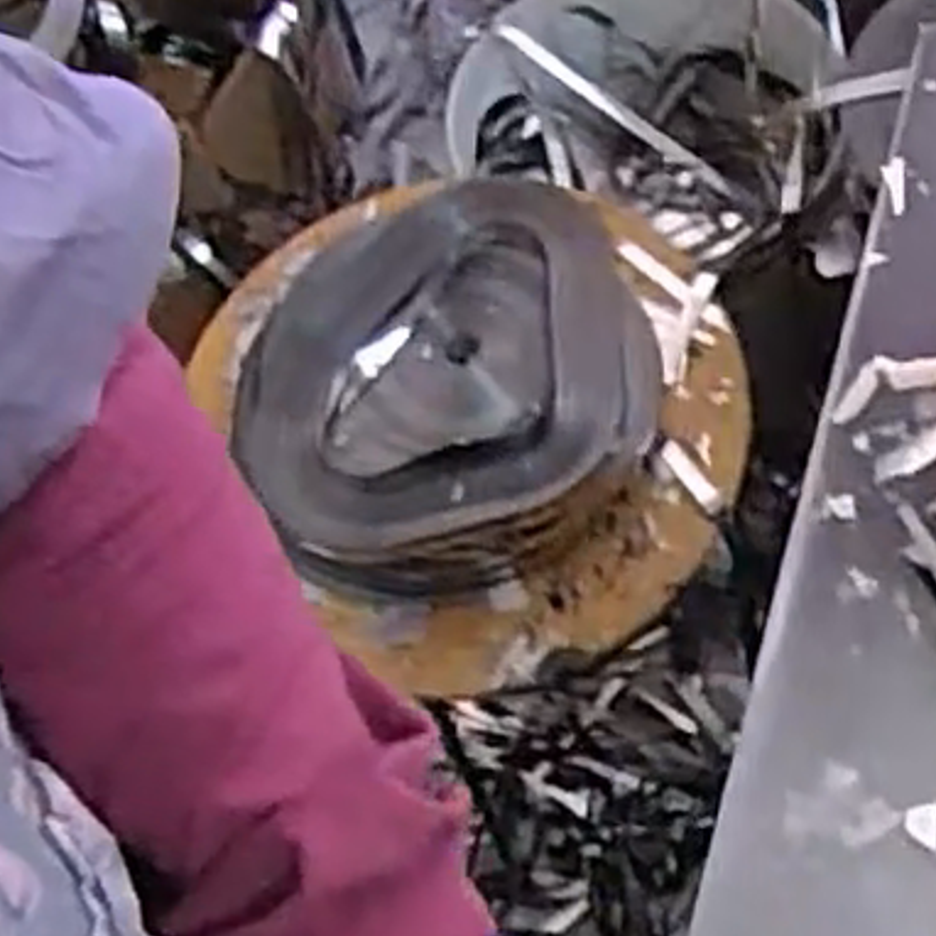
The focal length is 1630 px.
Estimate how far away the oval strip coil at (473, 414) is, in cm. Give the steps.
Endpoints: (233, 387), (664, 387)
Physical span ≈ 25.2 cm
Apparent span = 664 - 233 = 431 px
Depth = focal length * physical span / apparent span = 1630 * 25.2 / 431 = 95.3 cm
